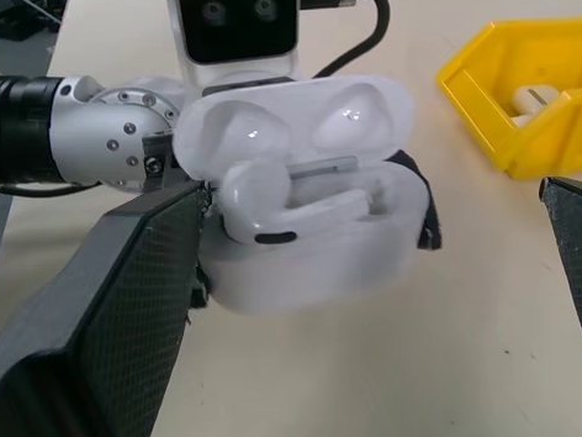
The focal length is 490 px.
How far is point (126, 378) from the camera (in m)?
0.064
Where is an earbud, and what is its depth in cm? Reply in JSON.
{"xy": [255, 187], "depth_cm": 10.8}
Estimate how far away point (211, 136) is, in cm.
10.9
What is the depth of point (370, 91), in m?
0.114
